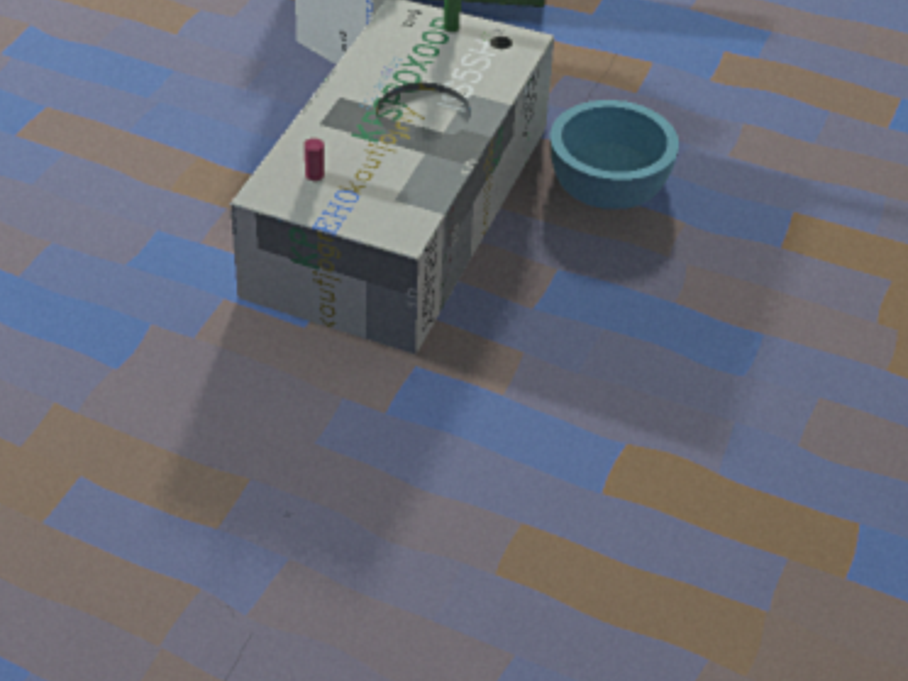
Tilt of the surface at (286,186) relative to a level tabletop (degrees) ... 0 degrees
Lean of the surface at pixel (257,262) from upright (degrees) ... 0 degrees
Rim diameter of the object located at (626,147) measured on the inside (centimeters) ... 4 centimetres
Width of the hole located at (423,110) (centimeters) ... 4 centimetres
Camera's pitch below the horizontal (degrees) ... 46 degrees
